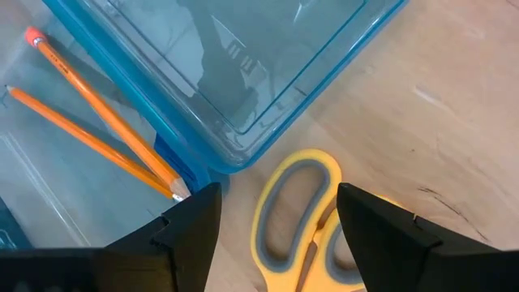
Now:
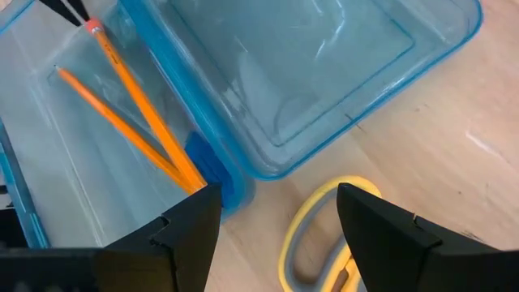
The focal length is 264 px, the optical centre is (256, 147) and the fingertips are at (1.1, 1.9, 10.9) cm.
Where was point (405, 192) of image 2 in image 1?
[363, 159]
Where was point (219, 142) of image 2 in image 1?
[181, 142]
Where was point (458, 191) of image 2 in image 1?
[411, 148]
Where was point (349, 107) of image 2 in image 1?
[304, 83]
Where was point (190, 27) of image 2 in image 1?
[134, 25]
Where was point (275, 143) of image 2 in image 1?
[239, 131]
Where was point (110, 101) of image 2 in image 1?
[70, 112]
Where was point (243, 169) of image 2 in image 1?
[209, 165]
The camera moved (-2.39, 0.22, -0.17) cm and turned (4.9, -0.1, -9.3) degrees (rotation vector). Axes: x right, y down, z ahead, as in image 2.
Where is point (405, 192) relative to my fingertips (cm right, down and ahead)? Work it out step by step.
Same point in image 1: (363, 159)
Lens distortion: small
Without the rotation = (363, 159) rotated by (-4.9, 0.1, 9.3) degrees = (359, 199)
Parallax in x = 359 − 405 = -46 px
Pixels from centre = 359 − 256 = 103 px
Depth = (focal length × move right − pixels from centre × move ahead) ÷ parallax = (264 × (-2.39) − 103 × (-0.17)) ÷ (-46) = (-630.96 − (-17.51)) ÷ (-46) = -613.45 ÷ (-46) = 13.3 cm
Right of the camera = (x − centre x) × depth ÷ focal length = (405 − 256) × 13.3 ÷ 264 = 7.5 cm
Down from the camera = (y − centre y) × depth ÷ focal length = (192 − 147) × 13.3 ÷ 264 = 2.3 cm
Offset = (right, down, depth) − fingertips = (7.5, 2.3, 13.3) − (1.1, 1.9, 10.9) = (6.4, 0.4, 2.4) cm
Between the fingers? no
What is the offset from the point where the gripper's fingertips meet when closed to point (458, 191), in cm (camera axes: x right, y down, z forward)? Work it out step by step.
Same point in image 1: (411, 148)
Lens distortion: small
Without the rotation = (411, 148) rotated by (-4.9, 0.1, 9.3) degrees = (409, 196)
Parallax in x = 409 − 458 = -49 px
Pixels from centre = 409 − 256 = 153 px
Depth = (focal length × move right − pixels from centre × move ahead) ÷ parallax = (264 × (-2.39) − 153 × (-0.17)) ÷ (-49) = (-630.96 − (-26.01)) ÷ (-49) = -604.95 ÷ (-49) = 12.3 cm
Right of the camera = (x − centre x) × depth ÷ focal length = (458 − 256) × 12.3 ÷ 264 = 9.4 cm
Down from the camera = (y − centre y) × depth ÷ focal length = (191 − 147) × 12.3 ÷ 264 = 2.1 cm
Offset = (right, down, depth) − fingertips = (9.4, 2.1, 12.3) − (1.1, 1.9, 10.9) = (8.3, 0.2, 1.4) cm
Between the fingers? no
